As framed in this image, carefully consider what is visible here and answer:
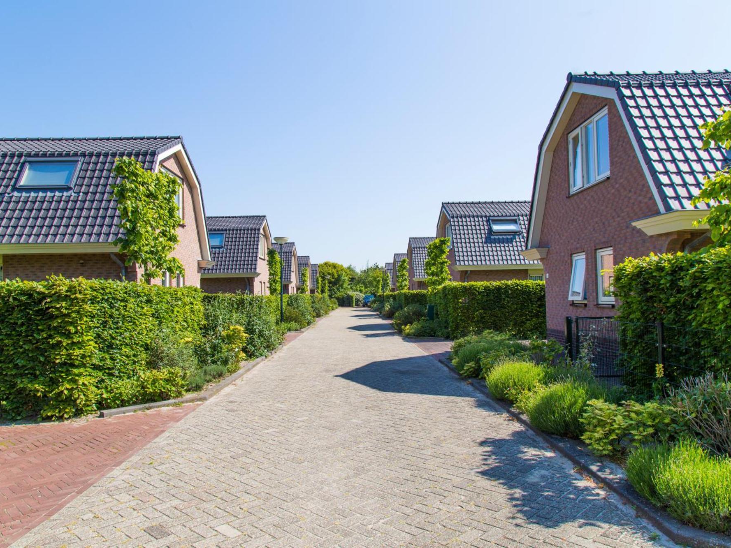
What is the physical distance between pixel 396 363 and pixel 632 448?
833cm

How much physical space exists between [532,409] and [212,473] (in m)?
3.90

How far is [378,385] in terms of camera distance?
9.81m

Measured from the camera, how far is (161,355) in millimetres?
8885

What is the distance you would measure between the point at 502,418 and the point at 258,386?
4.99 meters

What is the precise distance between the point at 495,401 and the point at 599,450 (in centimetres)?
303

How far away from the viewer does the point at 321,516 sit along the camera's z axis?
13.3 feet

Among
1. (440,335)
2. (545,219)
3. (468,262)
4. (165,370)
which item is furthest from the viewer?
(468,262)

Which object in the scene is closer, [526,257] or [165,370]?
[165,370]

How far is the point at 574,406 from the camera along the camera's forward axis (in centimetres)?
586

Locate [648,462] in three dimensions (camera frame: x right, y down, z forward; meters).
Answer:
(2.35, 1.57, 4.18)

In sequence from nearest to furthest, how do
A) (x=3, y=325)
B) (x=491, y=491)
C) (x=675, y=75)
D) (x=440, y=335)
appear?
(x=491, y=491) < (x=3, y=325) < (x=675, y=75) < (x=440, y=335)

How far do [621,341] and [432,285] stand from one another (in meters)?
18.5

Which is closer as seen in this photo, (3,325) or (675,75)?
(3,325)

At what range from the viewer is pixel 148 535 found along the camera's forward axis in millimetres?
3756

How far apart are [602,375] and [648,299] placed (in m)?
2.42

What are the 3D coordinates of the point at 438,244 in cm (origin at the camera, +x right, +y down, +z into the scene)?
(363, -145, 2484)

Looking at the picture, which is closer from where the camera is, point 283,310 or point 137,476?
point 137,476

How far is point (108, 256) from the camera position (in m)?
12.7

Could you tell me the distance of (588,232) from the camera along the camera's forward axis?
38.2 ft

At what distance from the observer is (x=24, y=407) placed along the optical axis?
729 cm

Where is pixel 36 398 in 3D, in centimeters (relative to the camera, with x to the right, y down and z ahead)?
(-488, 186, 730)

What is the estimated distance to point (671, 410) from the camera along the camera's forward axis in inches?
189
